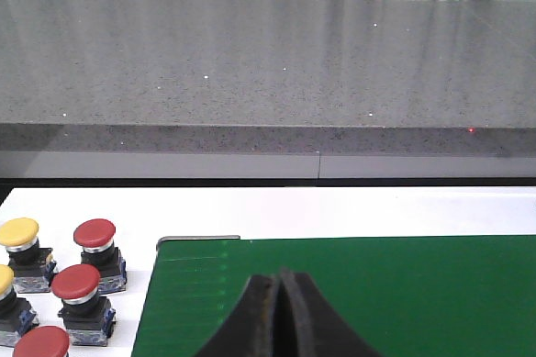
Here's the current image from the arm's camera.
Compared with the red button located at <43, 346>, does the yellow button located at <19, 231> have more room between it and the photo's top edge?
No.
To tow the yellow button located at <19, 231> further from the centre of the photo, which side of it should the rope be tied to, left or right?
Left.
